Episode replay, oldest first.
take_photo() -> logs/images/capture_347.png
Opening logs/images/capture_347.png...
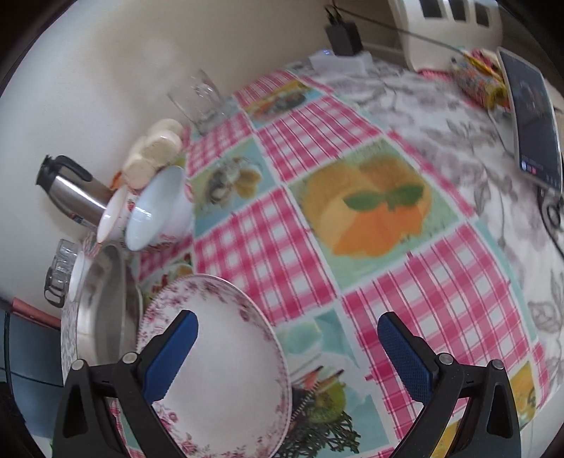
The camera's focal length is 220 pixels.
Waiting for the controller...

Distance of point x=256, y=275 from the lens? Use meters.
Its depth is about 0.186 metres.
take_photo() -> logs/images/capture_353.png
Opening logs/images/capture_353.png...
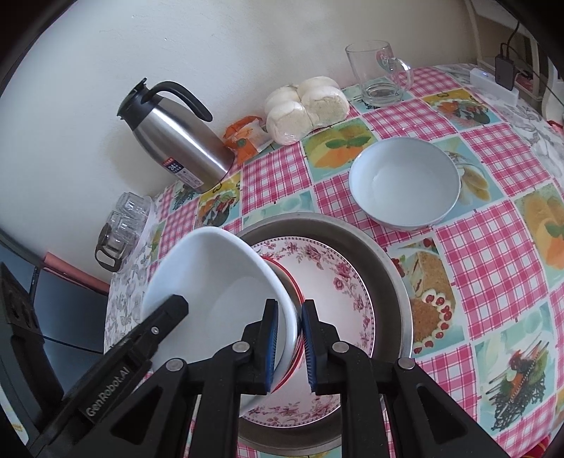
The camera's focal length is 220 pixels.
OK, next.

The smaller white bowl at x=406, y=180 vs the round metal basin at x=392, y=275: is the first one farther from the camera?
yes
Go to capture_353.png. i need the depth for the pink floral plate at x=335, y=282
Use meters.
The camera is 0.193 metres from the pink floral plate at x=335, y=282.
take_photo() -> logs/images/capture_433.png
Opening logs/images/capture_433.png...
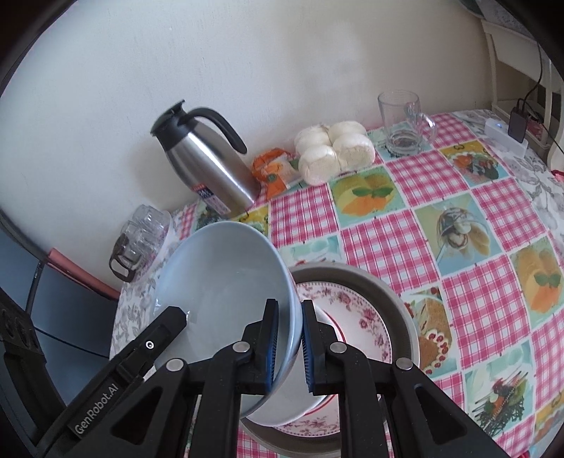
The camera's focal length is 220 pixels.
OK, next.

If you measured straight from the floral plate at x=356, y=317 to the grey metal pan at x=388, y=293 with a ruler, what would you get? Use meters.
It comes to 0.048 metres.
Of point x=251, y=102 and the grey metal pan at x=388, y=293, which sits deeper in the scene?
point x=251, y=102
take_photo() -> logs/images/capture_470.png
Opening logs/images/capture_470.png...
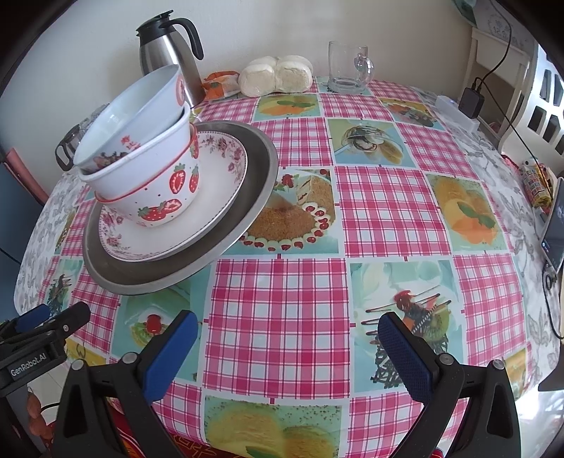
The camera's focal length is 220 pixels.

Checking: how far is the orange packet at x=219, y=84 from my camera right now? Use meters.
About 0.361 metres from the camera.
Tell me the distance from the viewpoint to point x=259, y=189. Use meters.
About 0.172 metres from the camera.
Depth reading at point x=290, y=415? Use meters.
Around 0.136 metres.
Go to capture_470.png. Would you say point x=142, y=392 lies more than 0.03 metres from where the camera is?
yes
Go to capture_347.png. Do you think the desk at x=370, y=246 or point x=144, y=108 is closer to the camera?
That would be the desk at x=370, y=246.
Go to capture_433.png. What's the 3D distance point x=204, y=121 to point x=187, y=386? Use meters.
I'd say 0.528 metres.
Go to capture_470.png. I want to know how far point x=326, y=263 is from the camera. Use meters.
Looks like 0.196 metres.
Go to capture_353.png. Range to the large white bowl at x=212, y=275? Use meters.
The large white bowl at x=212, y=275 sits about 0.152 metres away.
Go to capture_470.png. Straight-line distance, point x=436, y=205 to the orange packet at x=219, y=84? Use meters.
0.476 metres
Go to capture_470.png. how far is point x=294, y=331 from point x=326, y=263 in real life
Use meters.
The distance is about 0.068 metres.
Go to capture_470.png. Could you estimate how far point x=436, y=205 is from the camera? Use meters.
Somewhere near 0.214 metres.
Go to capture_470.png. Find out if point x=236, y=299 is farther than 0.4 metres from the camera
no
